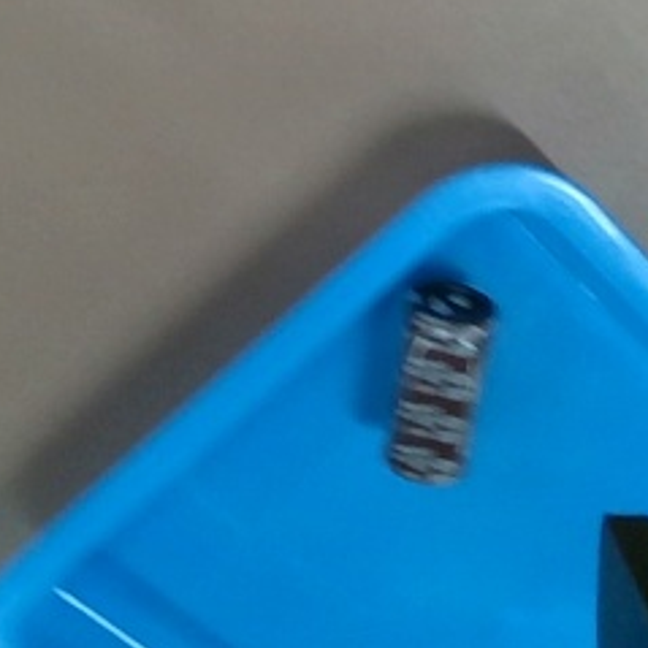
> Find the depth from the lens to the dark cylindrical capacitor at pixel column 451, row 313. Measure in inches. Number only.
13.1
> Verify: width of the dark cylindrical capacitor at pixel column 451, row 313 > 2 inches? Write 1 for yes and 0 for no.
0
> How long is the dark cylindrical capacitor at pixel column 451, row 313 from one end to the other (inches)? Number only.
2.6
